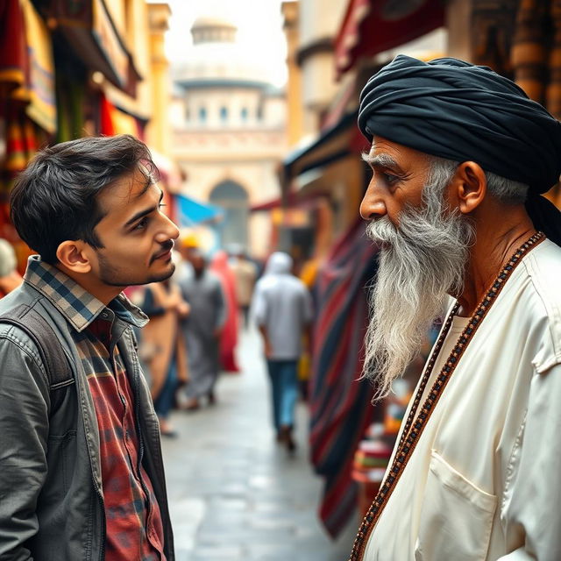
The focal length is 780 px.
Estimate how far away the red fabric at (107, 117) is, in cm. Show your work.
Opposite edges: (103, 94), (106, 136)
True size ≈ 33.8 cm
Size in pixels = √((106 − 103)² + (136 − 94)²) = 42 px
Distance from the camera = focal length × true size / size in pixels = 780 × 33.8 / 42 = 627.7 cm
